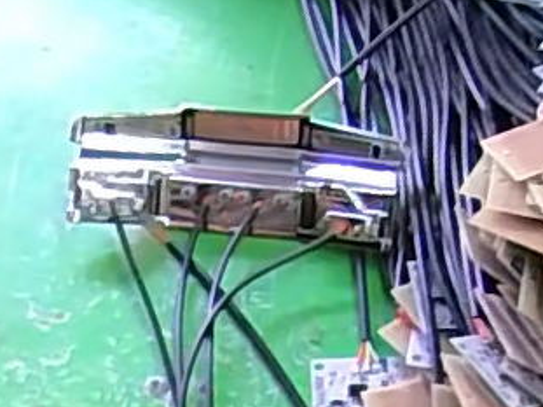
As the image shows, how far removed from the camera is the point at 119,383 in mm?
262

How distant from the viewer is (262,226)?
0.294 metres

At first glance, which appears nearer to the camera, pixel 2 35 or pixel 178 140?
pixel 178 140

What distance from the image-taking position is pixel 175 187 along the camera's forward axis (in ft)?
0.977

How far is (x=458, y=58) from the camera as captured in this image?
0.322 metres

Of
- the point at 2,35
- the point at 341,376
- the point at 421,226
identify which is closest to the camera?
the point at 341,376

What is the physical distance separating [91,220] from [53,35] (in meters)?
0.120

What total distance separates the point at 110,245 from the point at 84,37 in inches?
4.86

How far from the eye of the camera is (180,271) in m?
0.288

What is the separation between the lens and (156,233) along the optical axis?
0.296 m

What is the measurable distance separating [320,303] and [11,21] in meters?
0.192

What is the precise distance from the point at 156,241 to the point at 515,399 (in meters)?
0.118

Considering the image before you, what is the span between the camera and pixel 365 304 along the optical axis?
272mm

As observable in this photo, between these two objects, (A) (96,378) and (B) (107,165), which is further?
(B) (107,165)

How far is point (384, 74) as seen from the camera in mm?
334

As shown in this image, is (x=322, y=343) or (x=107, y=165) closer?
(x=322, y=343)

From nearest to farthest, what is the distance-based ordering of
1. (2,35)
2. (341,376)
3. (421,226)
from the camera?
(341,376) → (421,226) → (2,35)

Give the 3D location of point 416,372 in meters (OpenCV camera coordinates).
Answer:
(0.038, 0.044, 0.256)

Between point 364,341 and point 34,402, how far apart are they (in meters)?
0.090

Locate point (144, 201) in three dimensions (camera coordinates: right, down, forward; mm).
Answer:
(-38, -1, 296)

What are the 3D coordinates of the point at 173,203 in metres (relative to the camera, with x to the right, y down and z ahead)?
(-0.030, 0.000, 0.297)

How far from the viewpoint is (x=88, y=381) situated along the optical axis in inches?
10.38

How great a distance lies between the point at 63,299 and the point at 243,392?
0.063m
